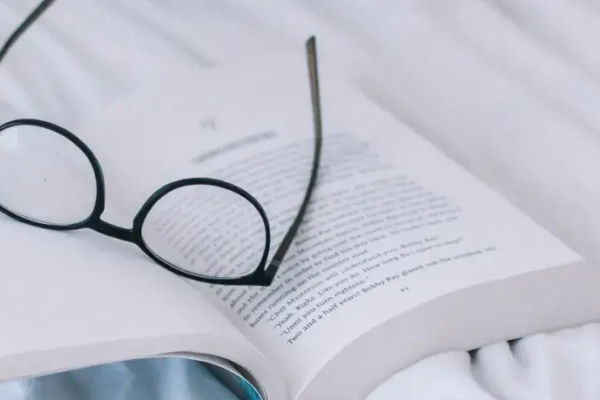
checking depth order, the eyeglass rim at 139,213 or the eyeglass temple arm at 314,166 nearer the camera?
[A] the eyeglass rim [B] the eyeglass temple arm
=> [A] the eyeglass rim
